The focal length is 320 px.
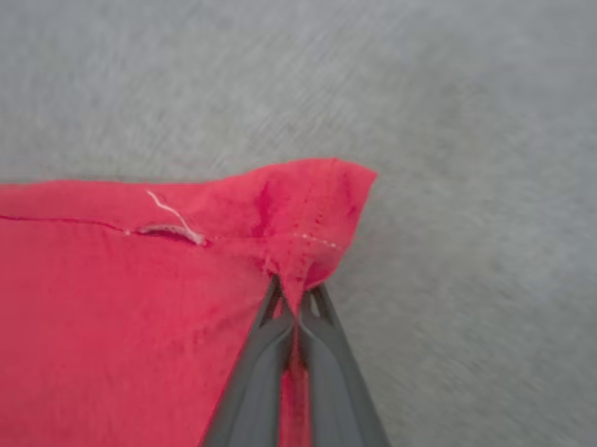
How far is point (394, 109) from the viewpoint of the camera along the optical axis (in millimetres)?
141

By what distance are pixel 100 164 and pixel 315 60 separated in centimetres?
10.7

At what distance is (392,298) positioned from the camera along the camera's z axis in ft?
0.41

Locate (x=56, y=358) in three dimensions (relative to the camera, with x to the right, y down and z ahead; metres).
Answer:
(-0.096, 0.054, 0.121)

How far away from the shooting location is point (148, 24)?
0.15 m

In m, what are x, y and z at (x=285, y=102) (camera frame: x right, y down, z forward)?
(-0.006, -0.054, 0.140)

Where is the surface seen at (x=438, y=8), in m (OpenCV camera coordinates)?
(0.069, -0.106, 0.155)

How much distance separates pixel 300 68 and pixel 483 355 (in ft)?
0.47

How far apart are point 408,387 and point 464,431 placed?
2.6 centimetres

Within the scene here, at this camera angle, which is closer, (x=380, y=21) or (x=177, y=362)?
(x=177, y=362)

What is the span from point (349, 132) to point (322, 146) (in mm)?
14

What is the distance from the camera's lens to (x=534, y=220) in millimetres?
134

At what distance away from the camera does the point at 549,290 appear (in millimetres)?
129

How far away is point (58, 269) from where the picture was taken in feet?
0.42

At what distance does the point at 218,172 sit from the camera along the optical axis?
13.2 cm

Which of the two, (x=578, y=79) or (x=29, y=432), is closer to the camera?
(x=29, y=432)

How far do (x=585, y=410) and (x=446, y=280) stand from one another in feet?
0.24

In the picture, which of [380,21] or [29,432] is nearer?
[29,432]

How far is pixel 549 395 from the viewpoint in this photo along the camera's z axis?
0.403 feet

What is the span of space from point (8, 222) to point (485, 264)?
20.5 centimetres

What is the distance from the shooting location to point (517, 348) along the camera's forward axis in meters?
0.12
